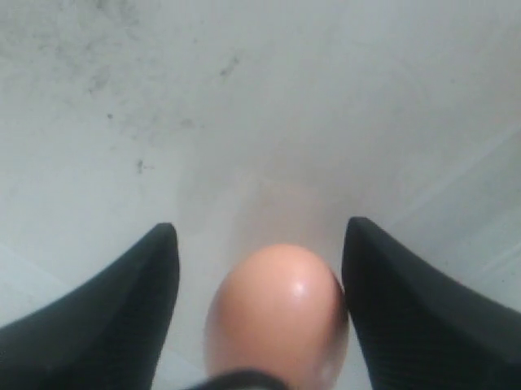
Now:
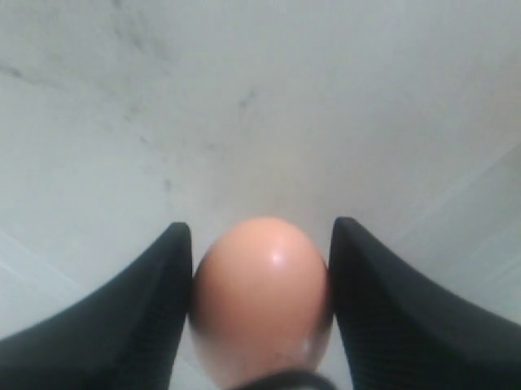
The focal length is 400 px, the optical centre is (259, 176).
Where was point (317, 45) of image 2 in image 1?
out of view
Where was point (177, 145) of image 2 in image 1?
[151, 117]
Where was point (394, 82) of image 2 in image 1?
[400, 40]
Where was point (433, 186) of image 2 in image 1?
[441, 160]
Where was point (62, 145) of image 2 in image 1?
[21, 119]
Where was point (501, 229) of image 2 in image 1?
[514, 206]
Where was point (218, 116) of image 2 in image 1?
[197, 83]
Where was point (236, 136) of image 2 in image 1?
[219, 106]
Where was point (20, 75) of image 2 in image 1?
out of view
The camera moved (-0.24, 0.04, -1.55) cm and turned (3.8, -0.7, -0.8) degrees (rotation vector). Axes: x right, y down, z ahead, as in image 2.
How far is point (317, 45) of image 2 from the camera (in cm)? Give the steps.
Same point in image 1: out of view, so can't triangulate
Estimated depth ≈ 12.3 cm
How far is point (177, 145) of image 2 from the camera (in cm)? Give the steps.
Same point in image 1: (151, 117)
Lens distortion: small
Without the rotation = (151, 117) rotated by (-3.8, 0.7, 0.8) degrees = (158, 143)
Shift in x = 158 − 177 = -19 px
Pixels from centre = 158 − 259 = -101 px
Depth = (focal length × move right − pixels from centre × move ahead) ÷ shift = (400 × (-0.24) − (-101) × (-1.55)) ÷ (-19) = (-96 − 156.55) ÷ (-19) = -252.55 ÷ (-19) = 13.3 cm
